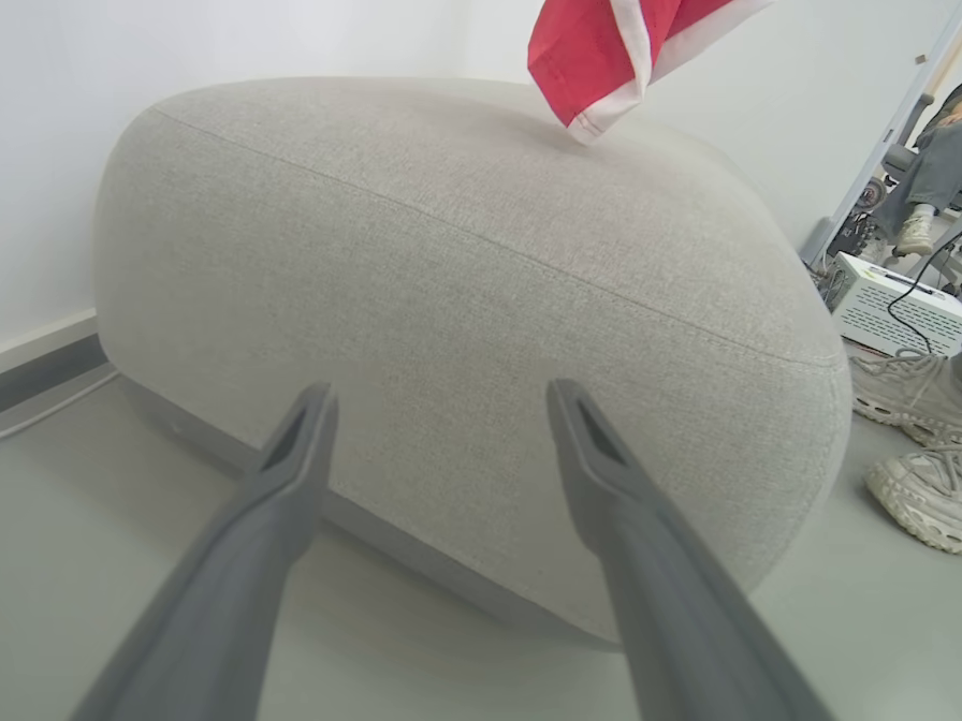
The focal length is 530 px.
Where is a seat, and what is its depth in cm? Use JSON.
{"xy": [462, 292], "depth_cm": 30.6}
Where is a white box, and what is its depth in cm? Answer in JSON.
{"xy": [892, 304], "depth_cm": 112.6}
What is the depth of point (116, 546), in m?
0.442
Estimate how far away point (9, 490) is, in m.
0.452
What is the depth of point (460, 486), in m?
0.339
